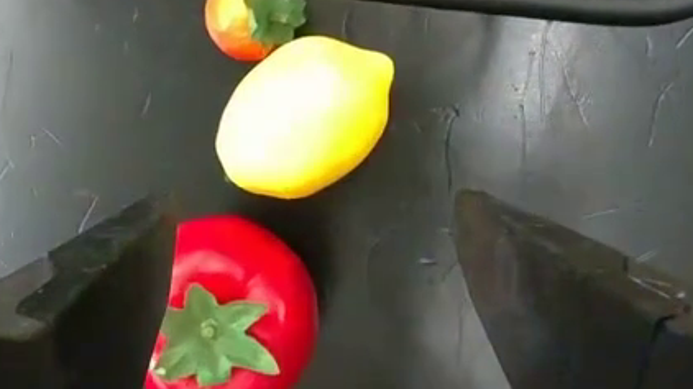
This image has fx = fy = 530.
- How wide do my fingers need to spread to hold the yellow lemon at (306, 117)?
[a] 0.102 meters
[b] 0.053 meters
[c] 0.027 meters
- [b]
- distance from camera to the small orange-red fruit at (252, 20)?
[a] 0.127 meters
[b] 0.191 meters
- [b]
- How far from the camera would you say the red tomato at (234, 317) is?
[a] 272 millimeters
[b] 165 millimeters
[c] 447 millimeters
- [b]
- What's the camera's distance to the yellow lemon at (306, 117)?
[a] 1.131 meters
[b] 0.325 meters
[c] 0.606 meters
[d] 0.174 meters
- [d]
